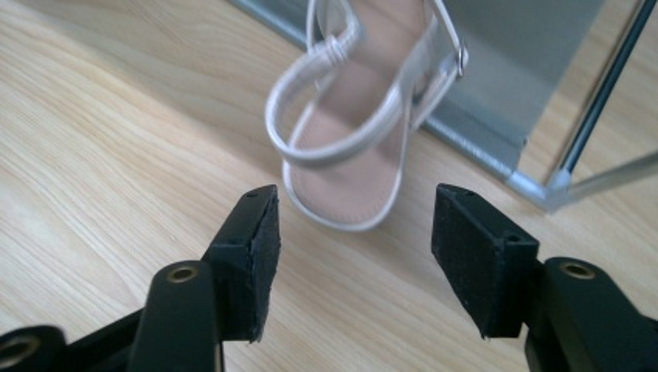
farther object (the spot at pixel (140,158) | the spot at pixel (599,183))	The spot at pixel (140,158).
the spot at pixel (379,254)/the spot at pixel (500,254) closer to camera	The spot at pixel (500,254).
the spot at pixel (533,112) depth from viewpoint	23.2 centimeters.
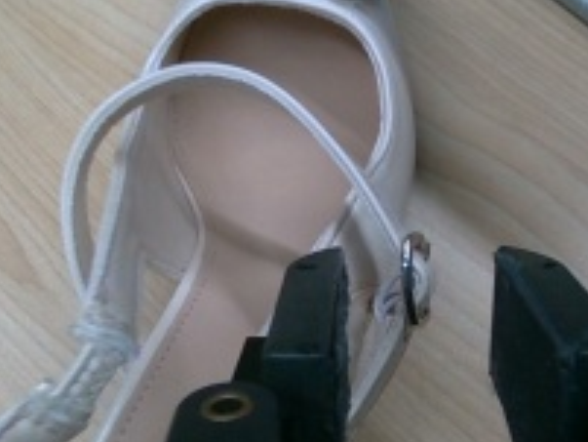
the spot at pixel (568,162) depth from viewpoint	19.8 centimeters.
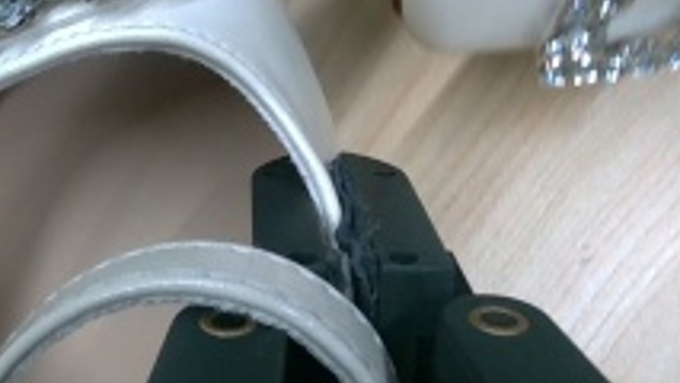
the spot at pixel (445,225) depth from viewpoint	16.6 centimeters.
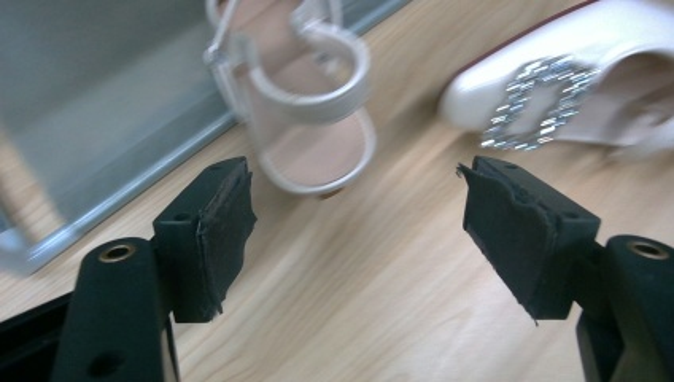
the spot at pixel (186,293) depth from viewpoint	7.7 centimeters.
